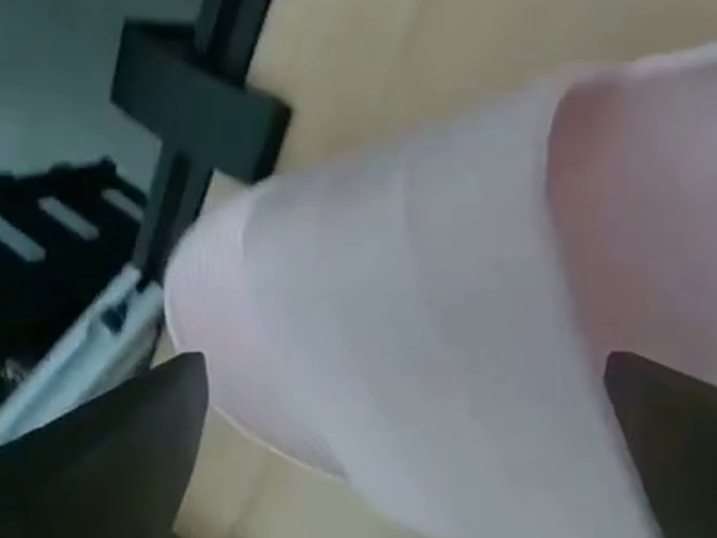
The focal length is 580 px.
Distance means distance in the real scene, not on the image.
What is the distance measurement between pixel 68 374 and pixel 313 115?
5.05 inches

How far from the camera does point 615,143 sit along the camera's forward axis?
0.405ft

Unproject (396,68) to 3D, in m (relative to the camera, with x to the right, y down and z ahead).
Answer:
(0.009, -0.049, 0.142)

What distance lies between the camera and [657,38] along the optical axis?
0.387 ft

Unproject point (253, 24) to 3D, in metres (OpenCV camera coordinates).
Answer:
(-0.028, -0.065, 0.153)

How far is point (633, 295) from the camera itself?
0.430ft

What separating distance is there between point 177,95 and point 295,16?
41 mm

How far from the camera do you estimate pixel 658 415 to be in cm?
9.2

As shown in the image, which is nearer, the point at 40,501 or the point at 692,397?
the point at 40,501

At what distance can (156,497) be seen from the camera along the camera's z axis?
8.6 cm

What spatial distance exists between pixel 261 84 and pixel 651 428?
0.409 ft

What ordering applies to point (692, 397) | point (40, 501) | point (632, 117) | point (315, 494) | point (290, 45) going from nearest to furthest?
point (40, 501) < point (692, 397) < point (632, 117) < point (290, 45) < point (315, 494)

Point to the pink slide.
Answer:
(544,286)

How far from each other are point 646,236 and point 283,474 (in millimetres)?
140

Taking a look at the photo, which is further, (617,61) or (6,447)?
(617,61)

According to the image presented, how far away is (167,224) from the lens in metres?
0.18

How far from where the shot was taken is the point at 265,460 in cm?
20.2

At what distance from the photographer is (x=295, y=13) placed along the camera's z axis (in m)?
0.15
